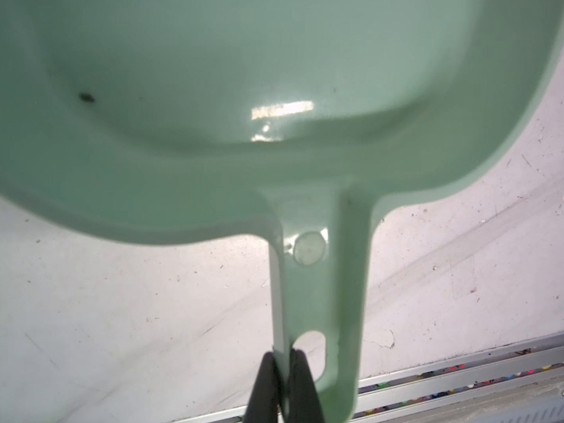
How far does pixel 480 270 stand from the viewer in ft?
0.632

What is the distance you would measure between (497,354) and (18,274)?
1.172 feet

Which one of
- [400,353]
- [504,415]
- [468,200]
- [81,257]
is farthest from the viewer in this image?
[504,415]

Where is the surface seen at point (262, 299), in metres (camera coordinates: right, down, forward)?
(-0.012, 0.052, 0.169)

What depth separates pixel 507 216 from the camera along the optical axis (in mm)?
180

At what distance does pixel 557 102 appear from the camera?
15.7 centimetres

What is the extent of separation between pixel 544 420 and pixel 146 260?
0.435 m

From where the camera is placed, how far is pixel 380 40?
0.271 feet

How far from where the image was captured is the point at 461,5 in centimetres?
8.1

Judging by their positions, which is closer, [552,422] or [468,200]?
[468,200]

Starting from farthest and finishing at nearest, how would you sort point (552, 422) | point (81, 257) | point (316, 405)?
point (552, 422) > point (81, 257) > point (316, 405)

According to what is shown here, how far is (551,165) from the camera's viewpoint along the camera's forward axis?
17.2 centimetres

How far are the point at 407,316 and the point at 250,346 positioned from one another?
0.117 metres

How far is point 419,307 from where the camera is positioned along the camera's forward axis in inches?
7.66

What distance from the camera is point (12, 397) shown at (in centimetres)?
16.3

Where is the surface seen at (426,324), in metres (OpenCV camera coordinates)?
(0.111, 0.081, 0.202)

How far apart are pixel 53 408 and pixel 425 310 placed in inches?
10.24

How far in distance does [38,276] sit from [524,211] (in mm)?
298

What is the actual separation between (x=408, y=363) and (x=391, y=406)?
0.058 m

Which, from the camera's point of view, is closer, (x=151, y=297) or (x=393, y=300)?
(x=151, y=297)

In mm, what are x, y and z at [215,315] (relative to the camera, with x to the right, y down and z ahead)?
(-41, 61, 167)

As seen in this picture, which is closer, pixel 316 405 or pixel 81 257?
pixel 316 405

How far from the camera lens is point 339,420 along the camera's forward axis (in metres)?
0.092
